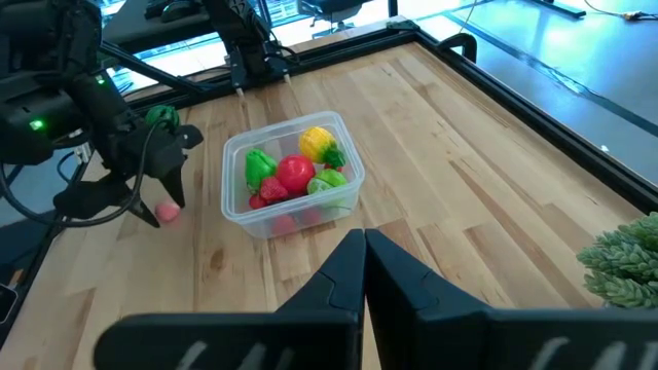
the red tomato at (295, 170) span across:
5 centimeters.
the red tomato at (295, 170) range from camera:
43 centimeters.
